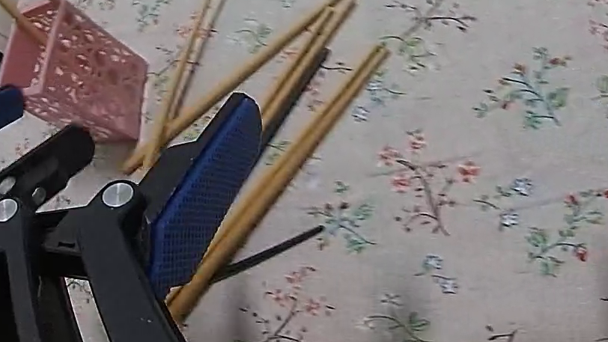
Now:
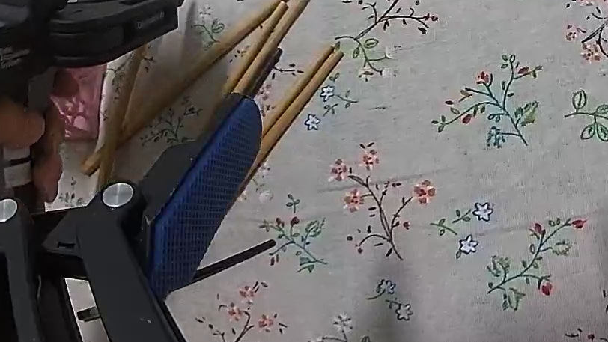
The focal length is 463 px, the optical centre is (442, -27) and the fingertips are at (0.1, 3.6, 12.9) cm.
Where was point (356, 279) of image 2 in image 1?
[403, 257]
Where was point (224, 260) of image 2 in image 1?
[270, 248]
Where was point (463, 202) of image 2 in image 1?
[504, 179]
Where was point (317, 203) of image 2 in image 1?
[365, 187]
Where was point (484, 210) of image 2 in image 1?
[524, 186]
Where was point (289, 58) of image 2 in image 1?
[337, 57]
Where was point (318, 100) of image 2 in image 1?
[366, 94]
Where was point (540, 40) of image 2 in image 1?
[567, 34]
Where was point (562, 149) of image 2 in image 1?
[591, 128]
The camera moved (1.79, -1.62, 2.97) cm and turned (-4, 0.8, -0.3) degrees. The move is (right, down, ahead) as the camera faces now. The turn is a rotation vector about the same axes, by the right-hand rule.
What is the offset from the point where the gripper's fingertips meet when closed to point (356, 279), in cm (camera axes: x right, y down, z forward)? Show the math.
Match in image 1: (403, 257)
Lens distortion: too large to triangulate
Estimated depth ≈ 18.4 cm
Right of the camera ≈ -4.2 cm
Down from the camera ≈ 14.7 cm
From the fingertips = (right, down, depth) − fingertips = (-4.2, 14.7, 18.4) − (0.1, 3.6, 12.9) = (-4.3, 11.1, 5.5) cm
If I closed now, would that point be between the fingertips? no
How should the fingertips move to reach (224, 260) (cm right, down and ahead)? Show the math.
Match in image 1: (270, 248)
Lens distortion: too large to triangulate
Estimated depth ≈ 19.7 cm
Right of the camera ≈ -12.0 cm
Down from the camera ≈ 15.8 cm
From the fingertips = (right, down, depth) − fingertips = (-12.0, 15.8, 19.7) − (0.1, 3.6, 12.9) = (-12.1, 12.2, 6.8) cm
If I closed now, would that point be between the fingertips? no
